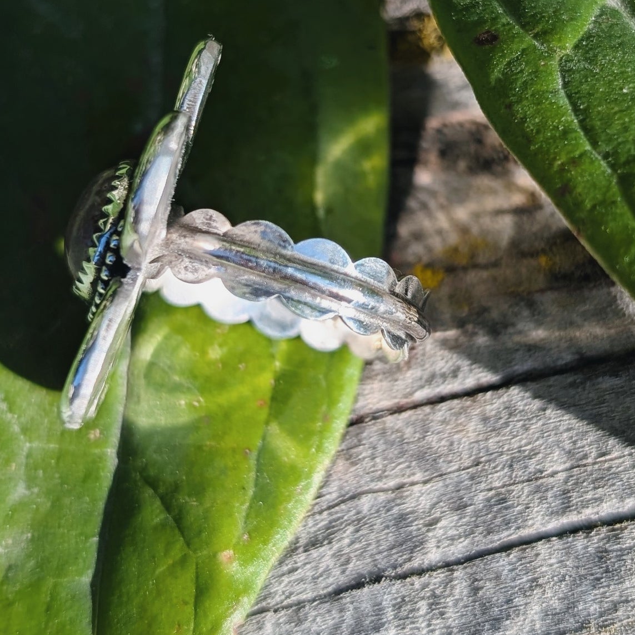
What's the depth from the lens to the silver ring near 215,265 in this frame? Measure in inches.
Approximately 3.5 inches.
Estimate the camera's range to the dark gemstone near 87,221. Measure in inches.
Its depth is about 3.6 inches.
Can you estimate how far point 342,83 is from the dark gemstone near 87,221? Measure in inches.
I get 1.0 inches.
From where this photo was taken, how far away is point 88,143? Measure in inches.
Its depth is about 4.1 inches.
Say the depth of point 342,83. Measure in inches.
About 4.1 inches.
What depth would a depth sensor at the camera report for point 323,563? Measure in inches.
Somewhere near 4.0 inches.
